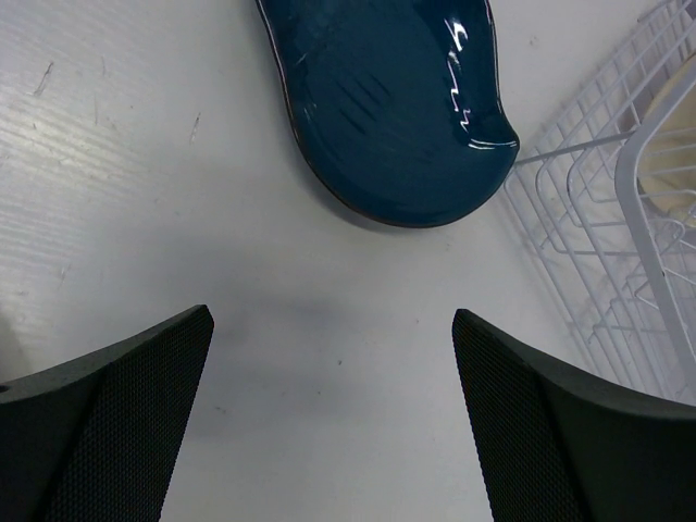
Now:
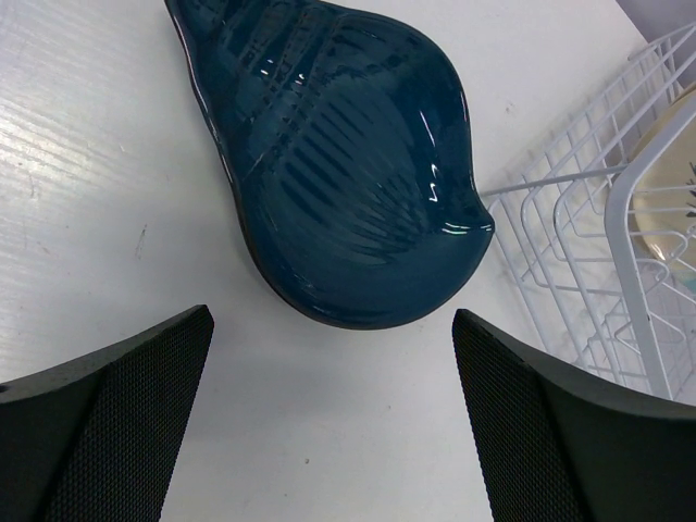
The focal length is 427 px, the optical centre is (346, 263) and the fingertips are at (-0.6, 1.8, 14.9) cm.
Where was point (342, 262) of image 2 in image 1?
[373, 161]
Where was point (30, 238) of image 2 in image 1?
[101, 113]
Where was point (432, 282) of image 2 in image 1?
[458, 190]
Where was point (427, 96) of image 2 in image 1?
[453, 9]
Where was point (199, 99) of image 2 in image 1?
out of view
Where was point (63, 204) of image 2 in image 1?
[129, 84]
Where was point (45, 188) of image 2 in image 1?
[114, 67]
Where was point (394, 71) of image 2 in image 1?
out of view
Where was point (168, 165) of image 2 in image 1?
[220, 59]
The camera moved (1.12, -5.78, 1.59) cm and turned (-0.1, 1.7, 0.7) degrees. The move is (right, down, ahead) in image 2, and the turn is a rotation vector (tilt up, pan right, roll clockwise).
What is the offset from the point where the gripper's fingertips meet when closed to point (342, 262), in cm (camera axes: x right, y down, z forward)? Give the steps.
Match in image 1: (373, 161)
Lens distortion: small
Corrected for the turn = (373, 161) rotated by (0.1, -1.7, -0.7) degrees = (359, 160)
Parallax in y = 160 - 262 = -102 px
Pixels from centre = 160 - 263 = -103 px
Depth = (focal length * move down - pixels from centre * move ahead) / parallax = (427 * (-5.78) - (-103) * 1.59) / (-102) = (-2468.06 - (-163.77)) / (-102) = -2304.29 / (-102) = 22.6 cm
Right of the camera = (x - centre x) * depth / focal length = (342 - 346) * 22.6 / 427 = -0.2 cm
Down from the camera = (y - centre y) * depth / focal length = (262 - 263) * 22.6 / 427 = -0.1 cm
From the fingertips = (right, down, depth) - fingertips = (-0.2, -0.1, 22.6) - (-0.6, 1.8, 14.9) = (0.4, -1.9, 7.7) cm
Between the fingers? no
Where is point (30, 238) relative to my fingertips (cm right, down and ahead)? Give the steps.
Match in image 1: (101, 113)
Lens distortion: small
Corrected for the turn = (101, 113) rotated by (0.1, -1.7, -0.7) degrees = (82, 113)
Parallax in y = 113 - 238 = -125 px
Pixels from centre = 113 - 263 = -150 px
Depth = (focal length * move down - pixels from centre * move ahead) / parallax = (427 * (-5.78) - (-150) * 1.59) / (-125) = (-2468.06 - (-238.5)) / (-125) = -2229.56 / (-125) = 17.8 cm
Right of the camera = (x - centre x) * depth / focal length = (30 - 346) * 17.8 / 427 = -13.2 cm
Down from the camera = (y - centre y) * depth / focal length = (238 - 263) * 17.8 / 427 = -1.0 cm
From the fingertips = (right, down, depth) - fingertips = (-13.2, -1.0, 17.8) - (-0.6, 1.8, 14.9) = (-12.6, -2.8, 2.9) cm
Between the fingers? no
